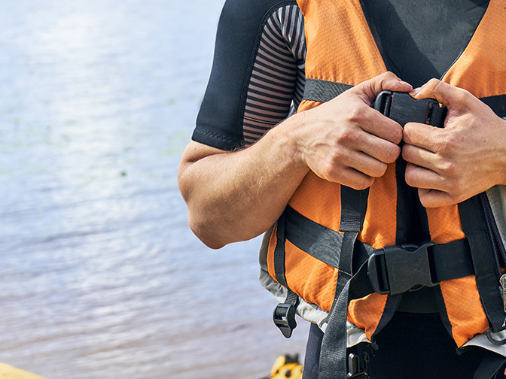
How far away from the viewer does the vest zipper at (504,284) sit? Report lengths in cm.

In camera coordinates, the vest zipper at (504,284) has a depth of 112.0 cm.

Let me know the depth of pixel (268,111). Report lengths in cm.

From the lens, pixel (268,111) is about 125.5 cm away.

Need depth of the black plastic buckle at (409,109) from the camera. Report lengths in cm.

Looking through the camera, the black plastic buckle at (409,109) is about 110.0 cm away.

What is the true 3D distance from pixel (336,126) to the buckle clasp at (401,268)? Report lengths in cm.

The estimated distance from the buckle clasp at (401,268) to pixel (336,126) is 16.4 cm.

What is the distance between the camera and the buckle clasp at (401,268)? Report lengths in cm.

The camera sees the buckle clasp at (401,268) at a depth of 111.7 cm.

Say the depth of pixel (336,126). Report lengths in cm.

Measured from the camera, pixel (336,126) is 110.7 cm away.

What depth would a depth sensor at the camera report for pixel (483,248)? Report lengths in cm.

Pixel (483,248) appears at a camera distance of 113.2 cm.

